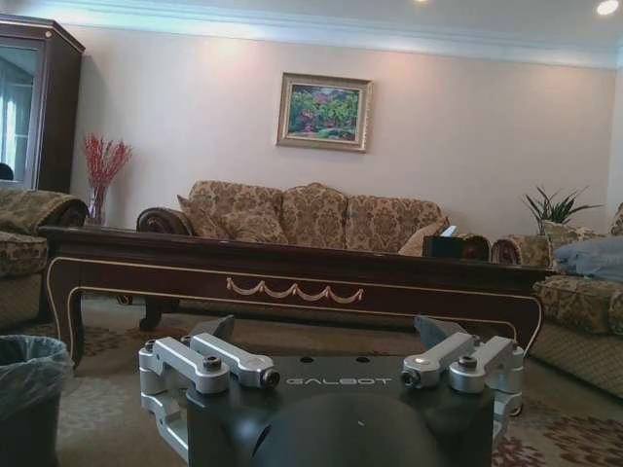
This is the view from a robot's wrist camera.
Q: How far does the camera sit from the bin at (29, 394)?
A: 69 centimetres.
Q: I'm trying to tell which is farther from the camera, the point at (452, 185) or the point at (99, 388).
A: The point at (452, 185).
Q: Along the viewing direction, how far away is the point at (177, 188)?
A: 336 centimetres.
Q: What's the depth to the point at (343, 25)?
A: 340 centimetres.
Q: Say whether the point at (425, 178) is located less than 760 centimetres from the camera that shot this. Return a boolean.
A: True
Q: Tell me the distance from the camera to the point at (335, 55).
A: 341 centimetres.
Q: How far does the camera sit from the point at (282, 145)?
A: 338 centimetres.
